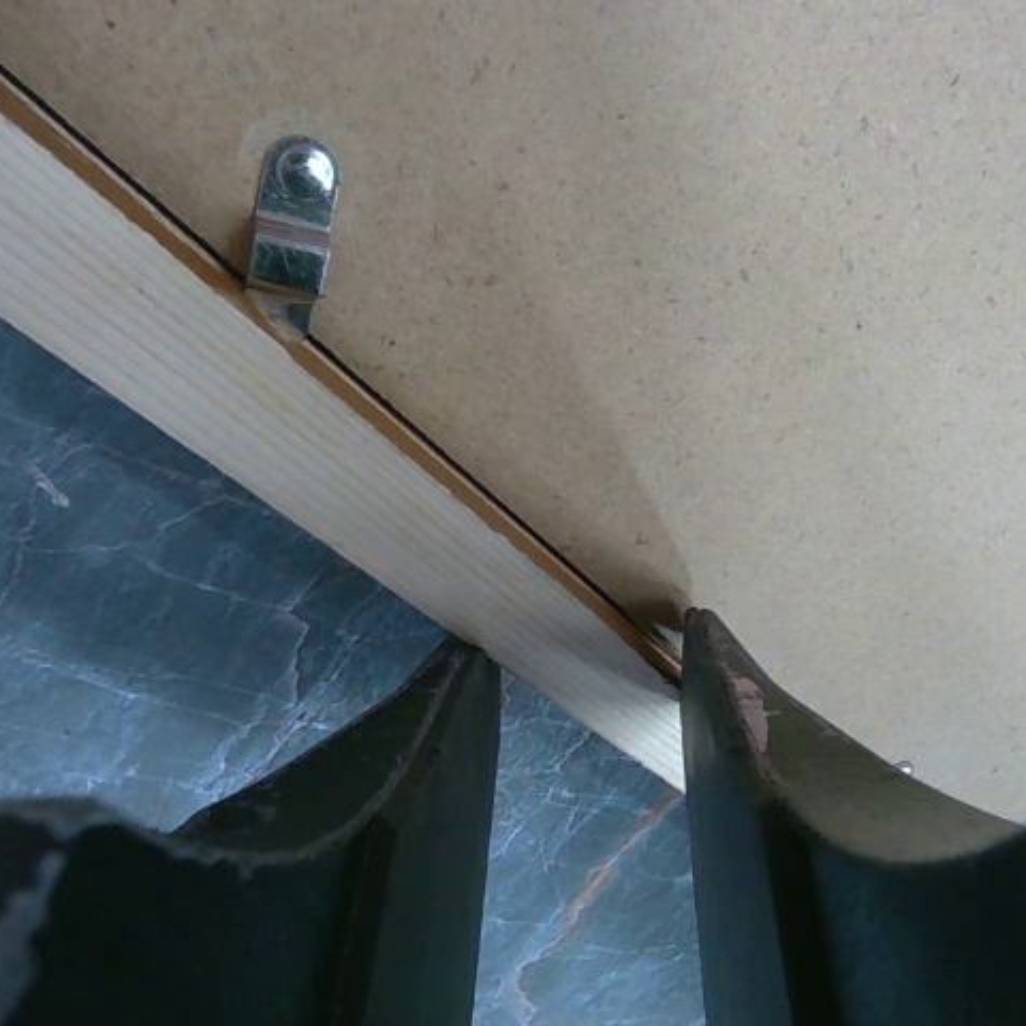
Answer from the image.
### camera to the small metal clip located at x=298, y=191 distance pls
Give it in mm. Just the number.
97

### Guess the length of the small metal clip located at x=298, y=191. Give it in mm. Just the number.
19

